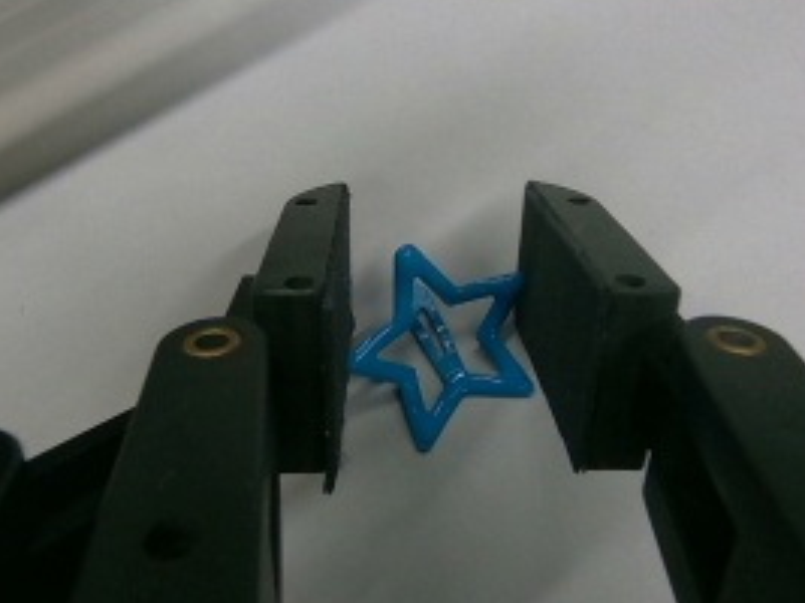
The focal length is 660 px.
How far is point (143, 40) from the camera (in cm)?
13.1
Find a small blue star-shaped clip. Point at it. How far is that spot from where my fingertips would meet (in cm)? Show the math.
Where the fingertips would meet: at (450, 280), depth ≈ 11.2 cm
Small blue star-shaped clip: at (429, 330), depth ≈ 11.0 cm
Ahead = object depth - fingertip depth = 11.0 - 11.2 = -0.2 cm
Right of the fingertips ≈ -0.4 cm
Down from the fingertips ≈ 0.8 cm
Distance = sqrt(ahead^2 + right^2 + down^2) = sqrt((-0.2)^2 + (-0.4)^2 + 0.8^2) = 0.9 cm
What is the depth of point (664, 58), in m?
0.130
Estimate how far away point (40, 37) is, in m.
0.131
